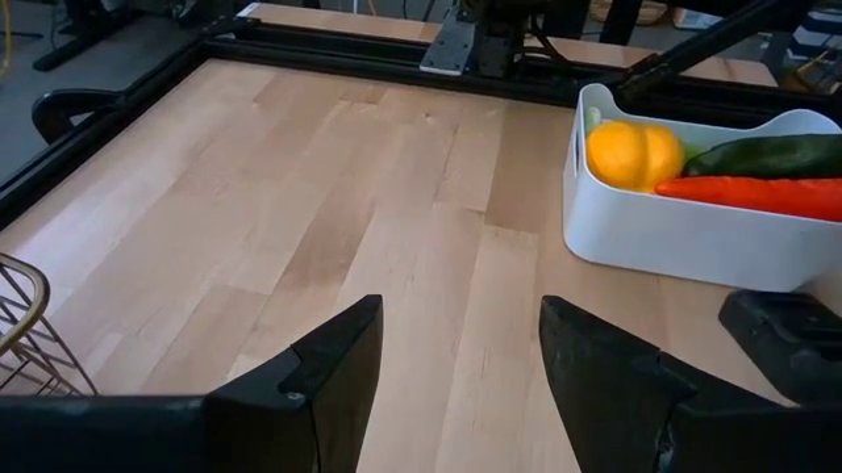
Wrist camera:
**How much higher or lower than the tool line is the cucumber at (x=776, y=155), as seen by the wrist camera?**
Up by 1.2 cm

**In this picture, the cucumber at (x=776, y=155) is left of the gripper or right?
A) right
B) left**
A) right

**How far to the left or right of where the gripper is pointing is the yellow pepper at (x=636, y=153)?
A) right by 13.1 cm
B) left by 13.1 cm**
A) right by 13.1 cm

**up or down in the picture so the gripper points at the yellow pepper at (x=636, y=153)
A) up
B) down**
A) up

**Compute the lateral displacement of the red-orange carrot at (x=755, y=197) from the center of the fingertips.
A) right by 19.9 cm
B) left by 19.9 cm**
A) right by 19.9 cm

